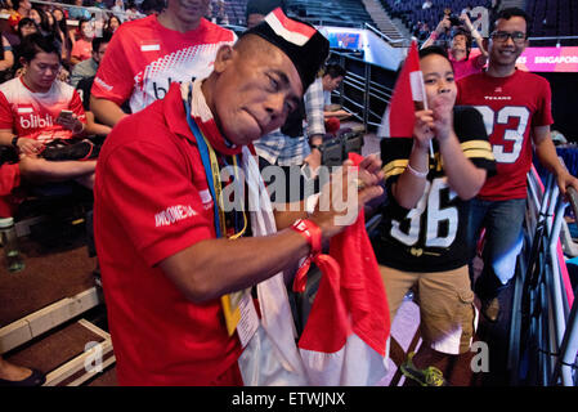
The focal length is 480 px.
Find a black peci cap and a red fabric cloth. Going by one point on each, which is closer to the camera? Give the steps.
Black peci cap: pixel (295, 43), depth: about 92.1 cm
Red fabric cloth: pixel (348, 298), depth: about 102.0 cm
Depths: 92.1 < 102.0
Closer to the camera: black peci cap
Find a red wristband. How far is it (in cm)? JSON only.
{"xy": [313, 254], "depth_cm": 91.7}
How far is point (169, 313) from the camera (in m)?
0.93
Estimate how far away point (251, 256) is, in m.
0.82
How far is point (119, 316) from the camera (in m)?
0.98
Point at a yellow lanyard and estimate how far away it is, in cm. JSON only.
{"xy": [220, 191], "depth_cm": 97.3}
